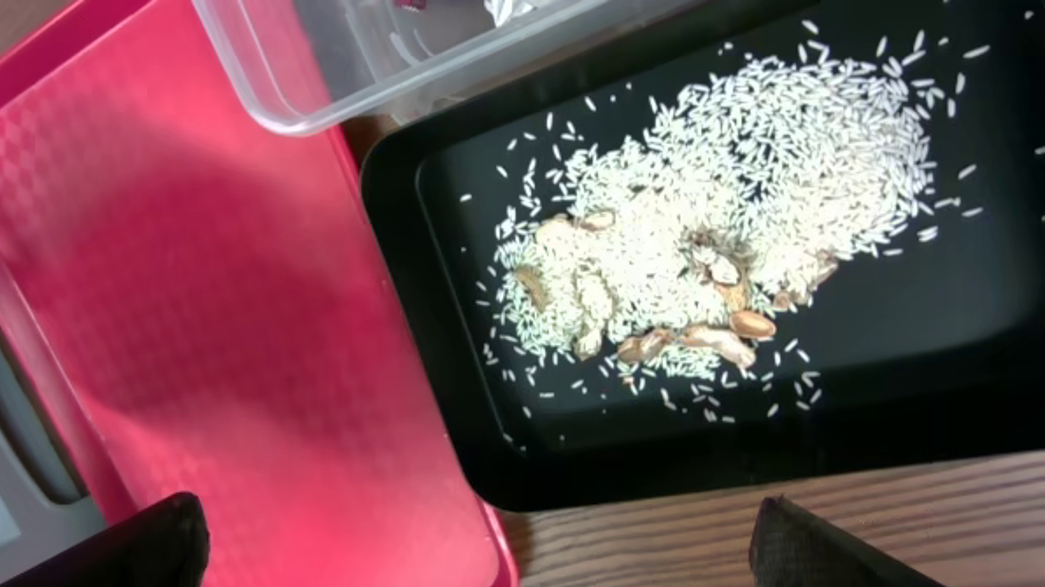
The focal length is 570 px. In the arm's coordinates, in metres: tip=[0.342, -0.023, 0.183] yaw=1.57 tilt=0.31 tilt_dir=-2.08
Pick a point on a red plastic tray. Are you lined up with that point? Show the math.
Red plastic tray: at (158, 226)
Where the gripper would land: (585, 284)
Gap right in the picture ~ -0.253 m
Gap up in the picture ~ 0.017 m
Picture right, in the arm's axes = (cos(yaw), sin(yaw)) = (cos(1.57), sin(1.57)) = (0.001, 1.000)
Picture up, in the arm's axes = (-sin(yaw), cos(yaw)) = (-1.000, 0.001)
Move = gap right * picture right + gap up * picture up = -0.253 * (0.001, 1.000) + 0.017 * (-1.000, 0.001) = (-0.017, -0.253) m
Target = tip + move = (0.342, -0.023) + (-0.017, -0.253) = (0.325, -0.276) m
Distance to move = sqrt((-0.017)**2 + (-0.253)**2) = 0.254 m
Lined up (within 0.02 m)? 0.254 >= 0.02, so no
